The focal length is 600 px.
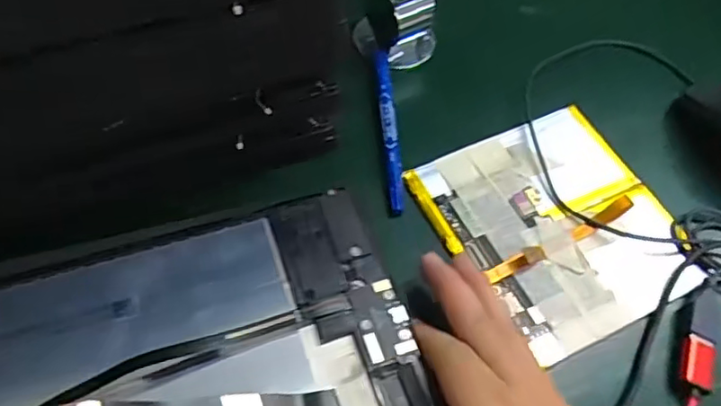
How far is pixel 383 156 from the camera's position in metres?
0.345

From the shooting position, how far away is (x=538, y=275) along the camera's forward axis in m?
0.312

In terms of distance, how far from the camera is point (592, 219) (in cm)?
33.0

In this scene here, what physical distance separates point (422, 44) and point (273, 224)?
18.2cm

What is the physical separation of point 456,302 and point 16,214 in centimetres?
24.4

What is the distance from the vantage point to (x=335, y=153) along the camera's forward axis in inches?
14.80

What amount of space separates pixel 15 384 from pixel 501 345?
205mm

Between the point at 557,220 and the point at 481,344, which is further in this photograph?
the point at 557,220

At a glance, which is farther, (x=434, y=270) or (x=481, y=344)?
(x=434, y=270)

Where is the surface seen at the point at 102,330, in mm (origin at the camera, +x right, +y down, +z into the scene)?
(-114, 56, 263)

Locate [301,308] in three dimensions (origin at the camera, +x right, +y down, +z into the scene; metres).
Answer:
(-0.027, 0.048, 0.273)

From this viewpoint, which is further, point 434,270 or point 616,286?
point 616,286

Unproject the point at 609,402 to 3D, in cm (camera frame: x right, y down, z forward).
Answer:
(12.0, 9.7, 28.9)

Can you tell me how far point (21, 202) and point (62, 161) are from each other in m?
0.031

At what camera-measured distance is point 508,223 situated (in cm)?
32.8

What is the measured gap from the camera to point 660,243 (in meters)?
0.329

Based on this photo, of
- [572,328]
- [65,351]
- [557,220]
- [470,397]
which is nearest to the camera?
[470,397]

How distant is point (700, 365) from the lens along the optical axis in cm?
29.0

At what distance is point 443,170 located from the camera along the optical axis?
0.346m

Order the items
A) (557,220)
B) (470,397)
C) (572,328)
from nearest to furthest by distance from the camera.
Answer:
(470,397) < (572,328) < (557,220)

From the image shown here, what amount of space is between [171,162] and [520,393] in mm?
249

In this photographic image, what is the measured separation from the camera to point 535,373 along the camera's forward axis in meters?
0.250

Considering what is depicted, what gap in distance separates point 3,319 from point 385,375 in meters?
0.169
